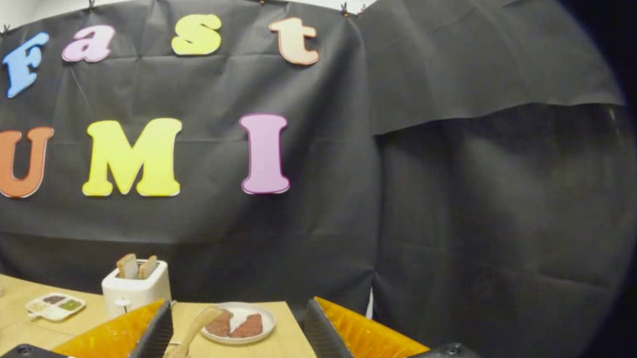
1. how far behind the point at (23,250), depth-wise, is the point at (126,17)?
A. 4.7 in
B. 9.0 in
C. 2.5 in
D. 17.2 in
B
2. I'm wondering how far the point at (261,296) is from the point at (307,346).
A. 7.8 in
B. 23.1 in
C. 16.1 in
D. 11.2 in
C
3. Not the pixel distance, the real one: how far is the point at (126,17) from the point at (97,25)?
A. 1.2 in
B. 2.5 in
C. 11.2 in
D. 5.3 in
D
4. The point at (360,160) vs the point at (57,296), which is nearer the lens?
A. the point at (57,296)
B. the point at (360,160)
A
